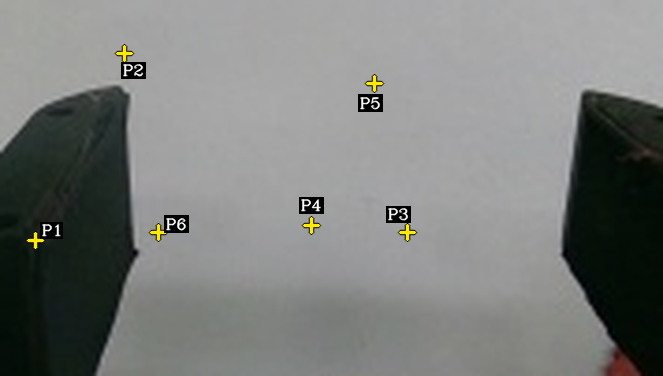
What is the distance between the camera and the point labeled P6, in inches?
5.4in
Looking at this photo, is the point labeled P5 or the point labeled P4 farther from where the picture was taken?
the point labeled P5
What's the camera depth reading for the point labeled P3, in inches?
5.8in
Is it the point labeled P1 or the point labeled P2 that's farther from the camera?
the point labeled P2
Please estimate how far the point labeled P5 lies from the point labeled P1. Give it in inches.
4.4in
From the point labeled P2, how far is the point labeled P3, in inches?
2.6in
